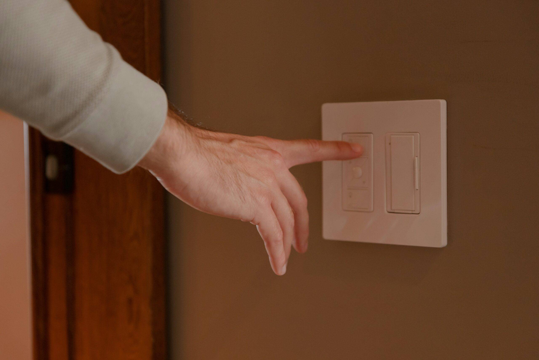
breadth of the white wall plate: 11.9 cm
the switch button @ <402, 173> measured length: 6.5 cm
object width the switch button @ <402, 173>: 2.7 cm
